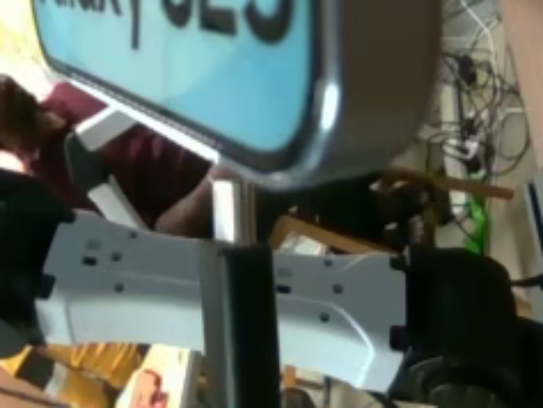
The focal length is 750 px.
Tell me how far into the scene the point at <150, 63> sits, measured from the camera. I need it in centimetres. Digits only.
5.7
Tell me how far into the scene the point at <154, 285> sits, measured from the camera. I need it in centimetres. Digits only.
38.9
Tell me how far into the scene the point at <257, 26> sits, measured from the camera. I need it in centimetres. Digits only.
4.1
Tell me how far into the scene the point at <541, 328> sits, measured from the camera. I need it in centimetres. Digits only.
43.8
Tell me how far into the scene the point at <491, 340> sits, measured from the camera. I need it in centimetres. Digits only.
39.6
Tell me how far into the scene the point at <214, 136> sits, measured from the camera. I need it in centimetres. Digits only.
4.9
